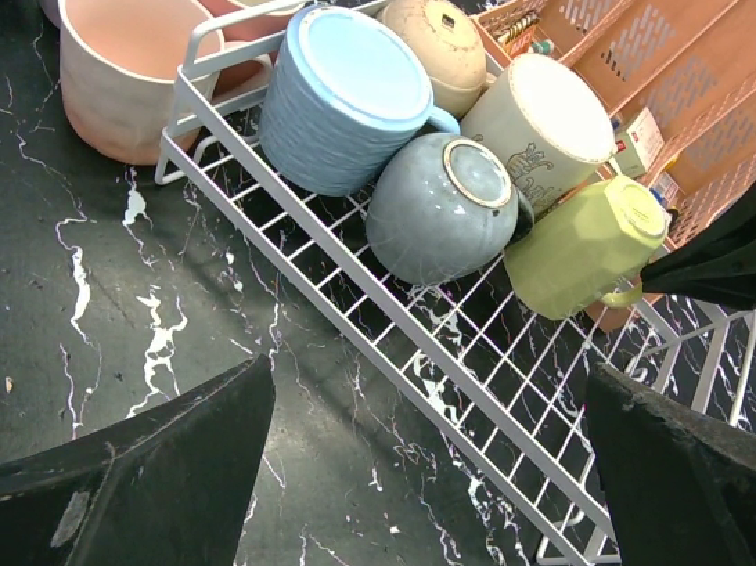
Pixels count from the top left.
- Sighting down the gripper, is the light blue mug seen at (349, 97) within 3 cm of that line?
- no
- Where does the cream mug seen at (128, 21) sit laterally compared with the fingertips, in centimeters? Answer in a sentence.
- The off-center distance of the cream mug seen at (128, 21) from the gripper centerline is 19.5 cm to the left.
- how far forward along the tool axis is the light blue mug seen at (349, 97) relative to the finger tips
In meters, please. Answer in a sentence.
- Ignoring sideways offset, the light blue mug seen at (349, 97) is ahead of the fingertips along the approach axis by 0.217 m.
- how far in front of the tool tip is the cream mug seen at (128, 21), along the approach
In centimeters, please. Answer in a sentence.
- Only counting the approach direction, the cream mug seen at (128, 21) is forward of the fingertip plane by 27.6 cm.
